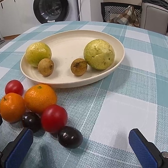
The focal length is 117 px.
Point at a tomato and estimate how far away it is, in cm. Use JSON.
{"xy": [54, 118], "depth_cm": 11.6}
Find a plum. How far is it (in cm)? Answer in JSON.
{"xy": [70, 137], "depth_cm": 10.9}
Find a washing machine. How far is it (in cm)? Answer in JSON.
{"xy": [54, 2], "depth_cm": 106.6}
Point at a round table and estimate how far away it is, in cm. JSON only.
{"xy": [142, 99], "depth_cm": 15.7}
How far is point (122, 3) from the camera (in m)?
1.129
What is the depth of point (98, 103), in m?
0.159
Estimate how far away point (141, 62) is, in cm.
21.5
